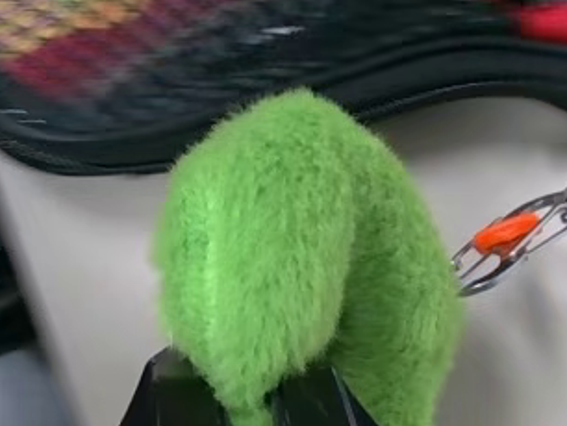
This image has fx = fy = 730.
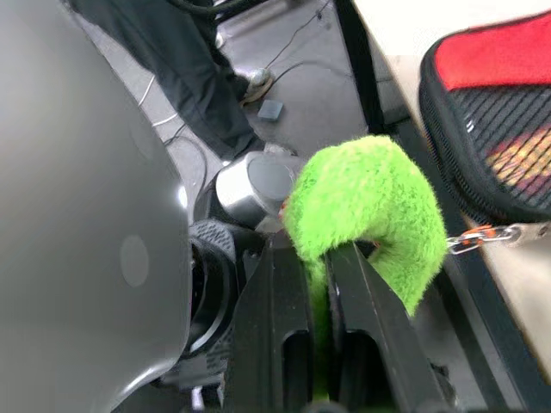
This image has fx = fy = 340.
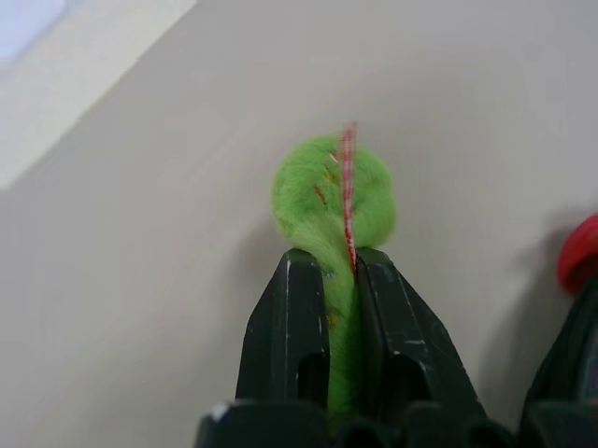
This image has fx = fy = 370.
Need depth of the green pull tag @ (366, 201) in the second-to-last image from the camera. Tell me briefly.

Approximately 78 mm.

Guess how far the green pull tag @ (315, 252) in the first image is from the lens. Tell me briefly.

Roughly 82 mm from the viewpoint.

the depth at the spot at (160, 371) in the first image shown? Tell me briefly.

Roughly 77 mm from the viewpoint.

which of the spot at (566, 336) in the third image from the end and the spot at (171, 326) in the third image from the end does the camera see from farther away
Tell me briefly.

The spot at (566, 336) in the third image from the end.

